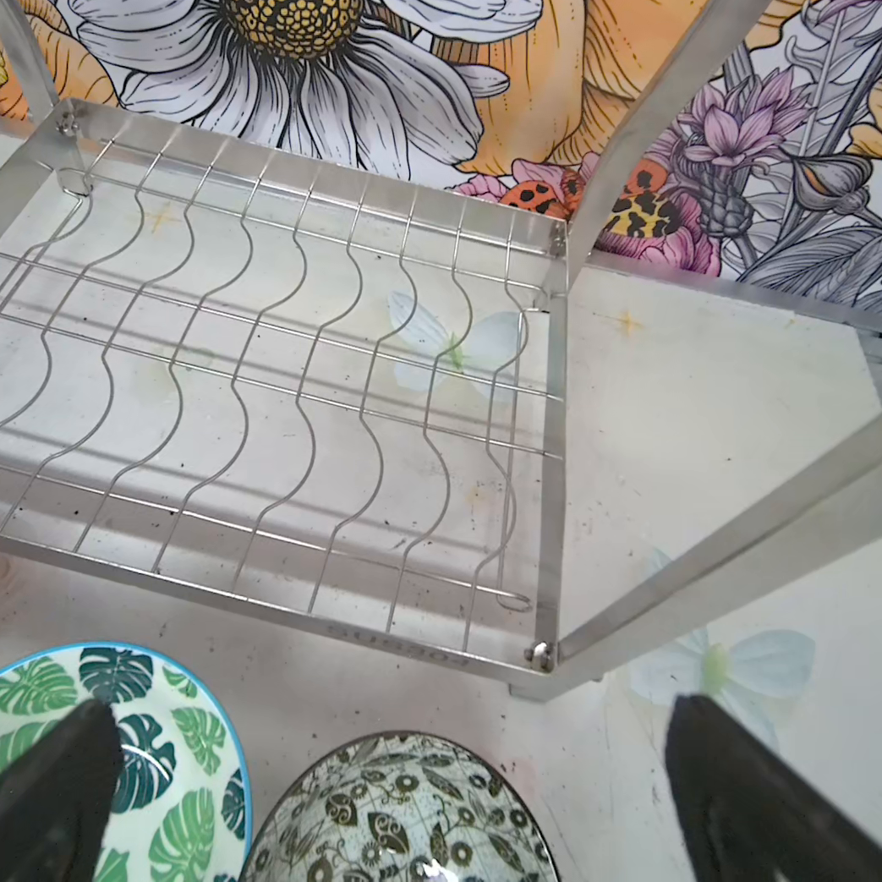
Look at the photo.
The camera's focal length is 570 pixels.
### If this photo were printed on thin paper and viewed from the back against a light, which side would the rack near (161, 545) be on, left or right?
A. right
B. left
A. right

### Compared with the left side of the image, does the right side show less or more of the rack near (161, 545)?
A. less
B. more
A. less

